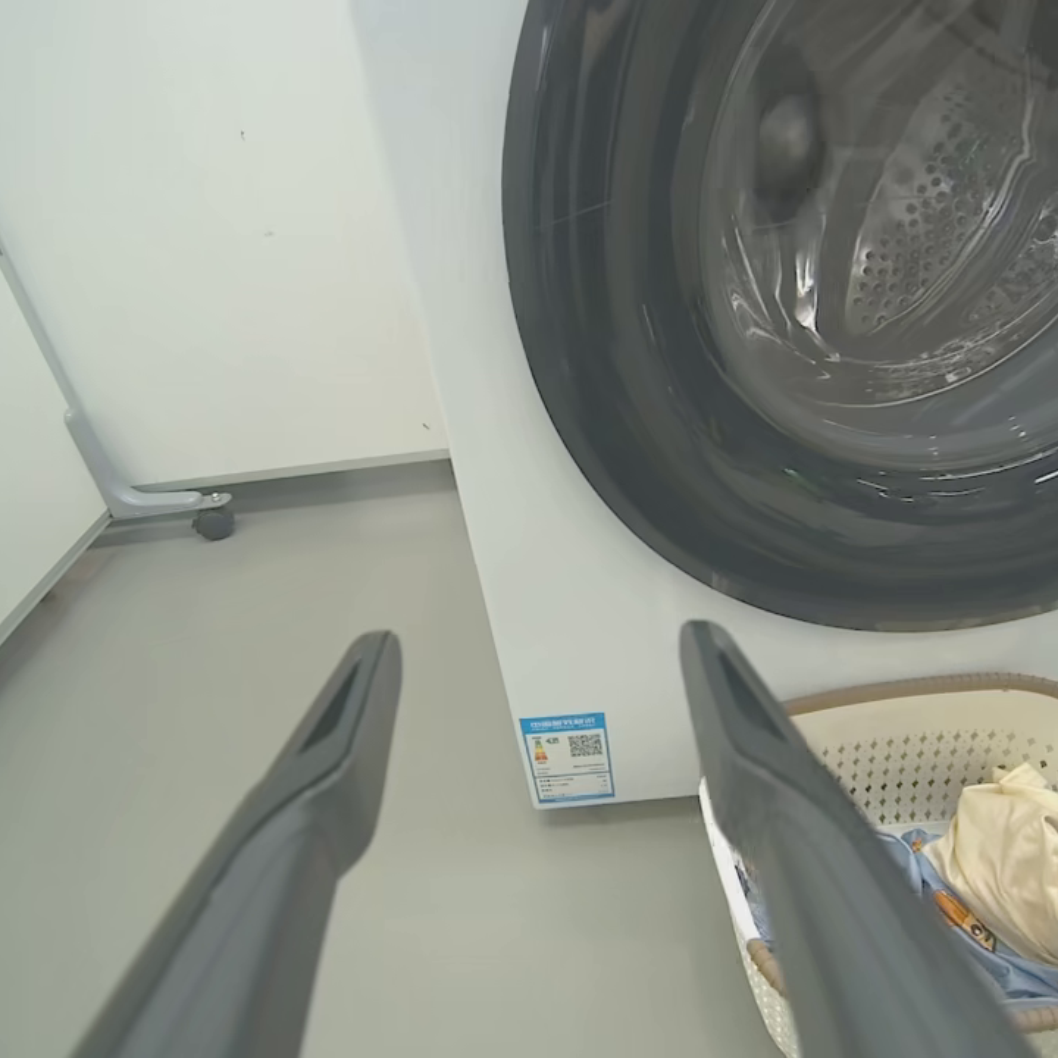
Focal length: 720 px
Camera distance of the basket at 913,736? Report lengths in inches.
20.9 inches.
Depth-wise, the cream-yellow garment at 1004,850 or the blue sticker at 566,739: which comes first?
The cream-yellow garment.
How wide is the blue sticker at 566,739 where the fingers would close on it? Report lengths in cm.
6.3 centimeters.
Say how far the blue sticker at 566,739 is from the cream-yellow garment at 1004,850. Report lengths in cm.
29.5 centimeters.
